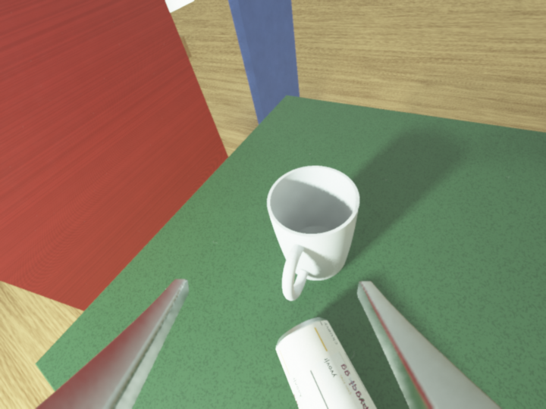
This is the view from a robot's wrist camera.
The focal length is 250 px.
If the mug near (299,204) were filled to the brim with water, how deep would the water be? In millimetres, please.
101 mm

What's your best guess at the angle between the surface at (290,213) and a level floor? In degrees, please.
88 deg

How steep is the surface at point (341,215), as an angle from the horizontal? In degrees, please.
88 deg

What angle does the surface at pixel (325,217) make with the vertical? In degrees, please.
4 deg

